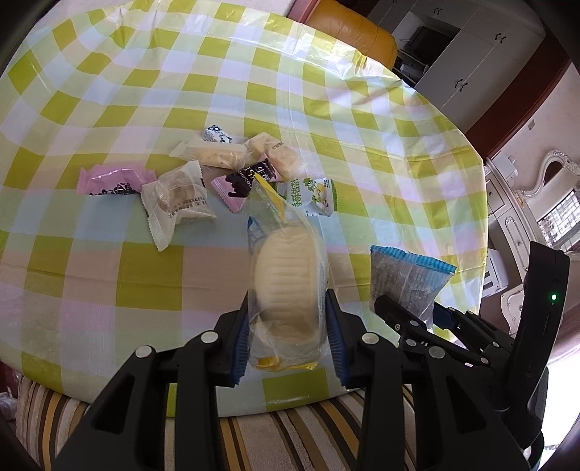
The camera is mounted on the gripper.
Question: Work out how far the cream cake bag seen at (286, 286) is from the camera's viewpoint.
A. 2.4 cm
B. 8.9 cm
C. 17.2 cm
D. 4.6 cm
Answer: B. 8.9 cm

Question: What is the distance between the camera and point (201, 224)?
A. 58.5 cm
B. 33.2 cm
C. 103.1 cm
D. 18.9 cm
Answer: D. 18.9 cm

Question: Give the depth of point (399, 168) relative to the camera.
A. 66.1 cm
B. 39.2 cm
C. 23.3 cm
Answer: B. 39.2 cm

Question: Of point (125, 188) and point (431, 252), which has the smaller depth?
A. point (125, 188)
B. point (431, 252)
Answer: A. point (125, 188)

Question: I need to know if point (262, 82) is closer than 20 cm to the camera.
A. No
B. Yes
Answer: A. No

